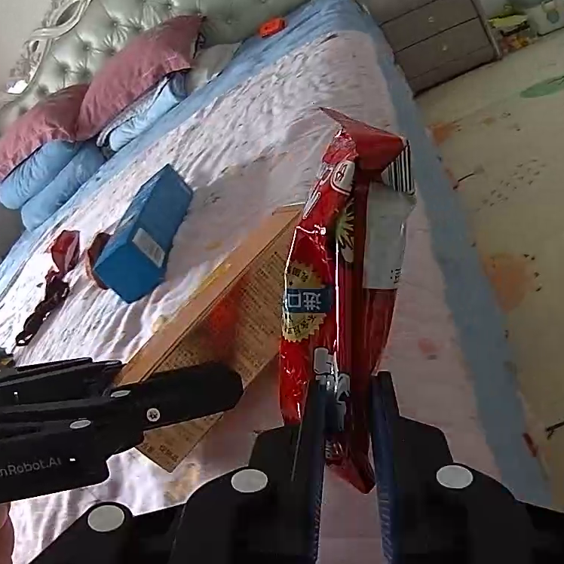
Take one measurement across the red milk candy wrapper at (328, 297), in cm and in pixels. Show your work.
Actual size ≈ 2.8 cm
Edge pixels: (284, 291), (393, 307)
Apparent size = √((393 - 284)² + (307 - 291)²) = 110 px
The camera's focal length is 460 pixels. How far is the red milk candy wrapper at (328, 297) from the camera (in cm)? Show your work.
Distance = focal length · actual size / apparent size = 460 · 2.8 / 110 = 11.7 cm
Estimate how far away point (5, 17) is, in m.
1.675
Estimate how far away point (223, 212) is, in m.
0.398
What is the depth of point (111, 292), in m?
0.413
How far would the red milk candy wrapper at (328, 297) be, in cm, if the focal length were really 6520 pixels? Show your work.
Distance = focal length · actual size / apparent size = 6520 · 2.8 / 110 = 166.0 cm
